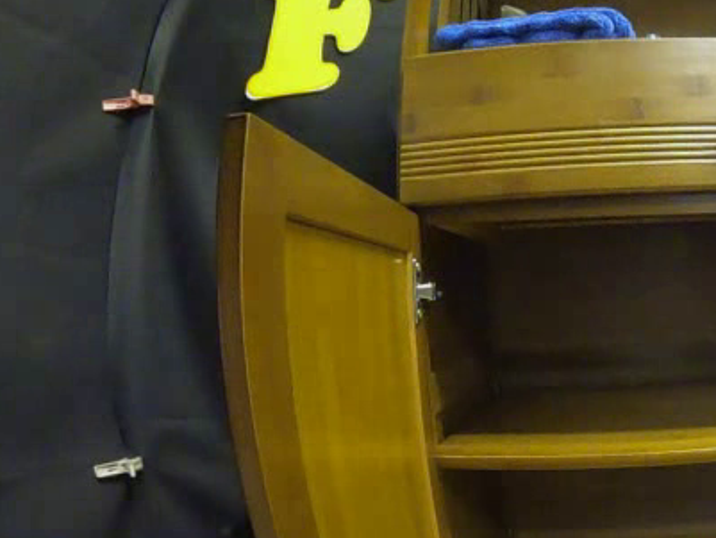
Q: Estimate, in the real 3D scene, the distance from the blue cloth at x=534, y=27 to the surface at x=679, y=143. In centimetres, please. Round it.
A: approx 20 centimetres
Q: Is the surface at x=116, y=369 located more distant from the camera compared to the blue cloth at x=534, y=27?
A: Yes.
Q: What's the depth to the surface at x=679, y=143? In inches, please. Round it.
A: About 15 inches.
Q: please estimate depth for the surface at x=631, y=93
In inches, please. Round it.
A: I'd estimate 16 inches.
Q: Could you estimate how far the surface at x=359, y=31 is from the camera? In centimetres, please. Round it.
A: It's about 100 centimetres away.
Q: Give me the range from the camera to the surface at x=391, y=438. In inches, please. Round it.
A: It's roughly 14 inches from the lens.
